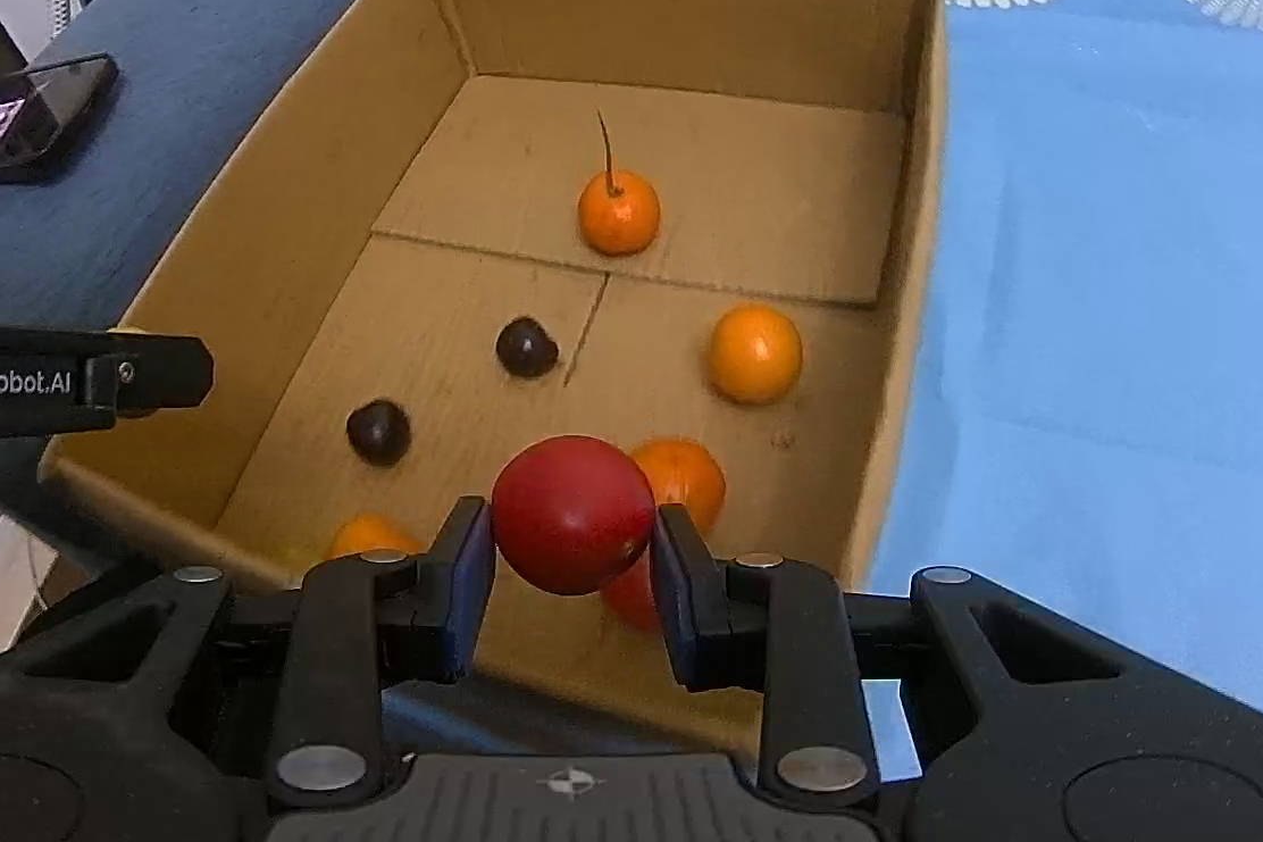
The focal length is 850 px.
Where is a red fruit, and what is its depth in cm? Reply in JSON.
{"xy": [574, 513], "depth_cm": 12.7}
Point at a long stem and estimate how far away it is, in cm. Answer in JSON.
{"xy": [609, 159], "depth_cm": 40.9}
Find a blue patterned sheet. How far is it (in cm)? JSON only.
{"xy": [1207, 300], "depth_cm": 33.7}
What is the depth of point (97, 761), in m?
0.052
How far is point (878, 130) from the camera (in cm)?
41.3
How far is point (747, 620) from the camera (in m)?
0.095
